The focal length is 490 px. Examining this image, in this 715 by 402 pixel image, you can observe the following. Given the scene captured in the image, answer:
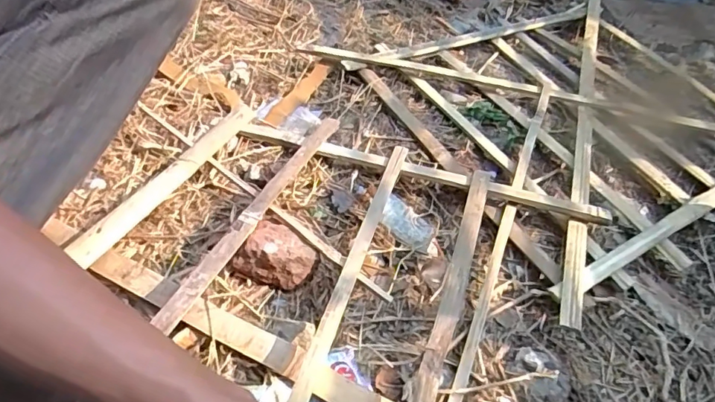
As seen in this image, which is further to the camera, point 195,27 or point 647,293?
point 195,27

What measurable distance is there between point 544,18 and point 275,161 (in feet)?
1.945

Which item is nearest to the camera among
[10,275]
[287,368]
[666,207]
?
[10,275]

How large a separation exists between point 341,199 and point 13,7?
34.8cm

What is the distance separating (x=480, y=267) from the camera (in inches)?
21.65

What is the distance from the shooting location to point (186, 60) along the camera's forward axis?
71.2 cm

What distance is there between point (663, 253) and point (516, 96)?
30.1 centimetres

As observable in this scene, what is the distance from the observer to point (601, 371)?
0.486 m

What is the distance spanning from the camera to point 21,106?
0.354 meters

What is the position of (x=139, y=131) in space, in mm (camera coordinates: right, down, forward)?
(-267, -86, 613)

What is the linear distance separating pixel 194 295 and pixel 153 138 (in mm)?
262

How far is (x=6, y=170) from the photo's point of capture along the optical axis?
36.6 cm

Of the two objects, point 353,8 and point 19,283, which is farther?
point 353,8

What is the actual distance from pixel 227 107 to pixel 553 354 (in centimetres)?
49.6

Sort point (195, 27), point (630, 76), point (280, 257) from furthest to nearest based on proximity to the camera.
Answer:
point (630, 76), point (195, 27), point (280, 257)

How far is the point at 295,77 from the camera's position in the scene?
29.50 inches

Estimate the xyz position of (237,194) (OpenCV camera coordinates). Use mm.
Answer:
(-139, -8, 581)

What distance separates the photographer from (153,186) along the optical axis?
0.529 metres

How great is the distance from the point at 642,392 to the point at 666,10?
84.4cm

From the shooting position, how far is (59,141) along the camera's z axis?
38.4cm

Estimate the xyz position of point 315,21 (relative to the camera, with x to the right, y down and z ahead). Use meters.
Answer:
(-0.075, -0.322, 0.866)

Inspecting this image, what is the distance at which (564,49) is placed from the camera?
2.771 feet

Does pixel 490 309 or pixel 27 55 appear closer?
pixel 27 55
